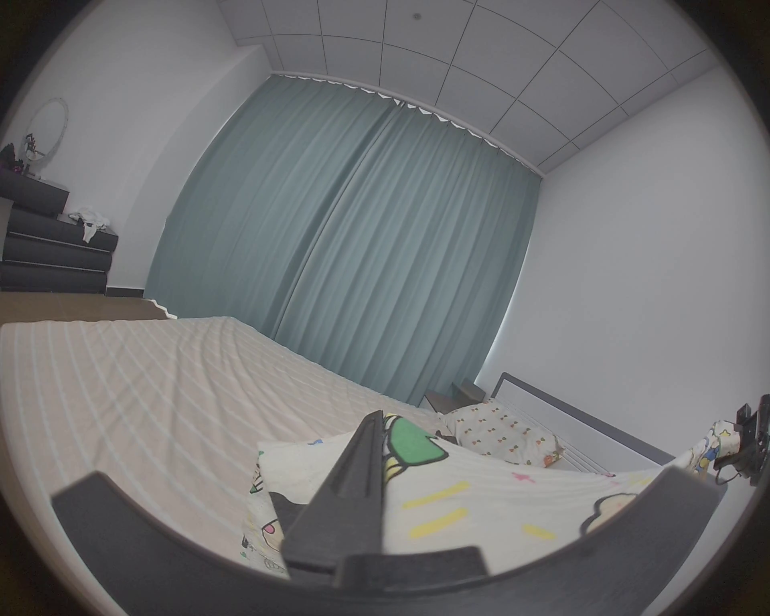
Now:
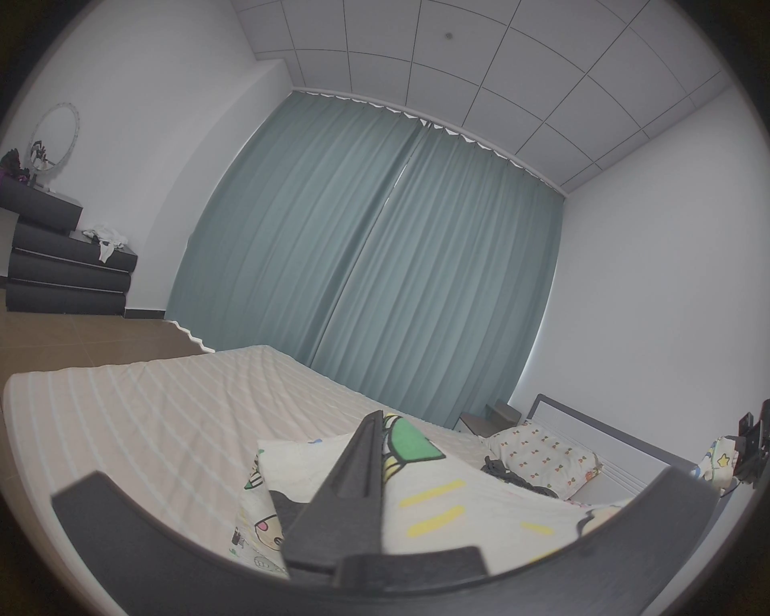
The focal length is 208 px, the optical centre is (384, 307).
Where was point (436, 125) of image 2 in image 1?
[409, 105]
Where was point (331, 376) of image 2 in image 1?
[294, 349]
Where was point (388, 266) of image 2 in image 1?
[351, 241]
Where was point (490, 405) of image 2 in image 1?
[456, 384]
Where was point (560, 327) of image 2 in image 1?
[527, 305]
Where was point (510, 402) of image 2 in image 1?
[476, 381]
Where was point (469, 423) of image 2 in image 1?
[432, 400]
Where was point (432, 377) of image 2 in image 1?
[394, 352]
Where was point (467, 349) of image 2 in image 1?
[430, 325]
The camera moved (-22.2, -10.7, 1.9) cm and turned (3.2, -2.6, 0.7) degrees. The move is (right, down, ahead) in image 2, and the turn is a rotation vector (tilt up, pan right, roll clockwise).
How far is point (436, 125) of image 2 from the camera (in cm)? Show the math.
Same point in image 1: (409, 105)
Lens distortion: too large to triangulate
Depth ≈ 165.5 cm
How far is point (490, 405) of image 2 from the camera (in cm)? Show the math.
Same point in image 1: (456, 384)
Lens distortion: too large to triangulate
Depth ≈ 160.8 cm
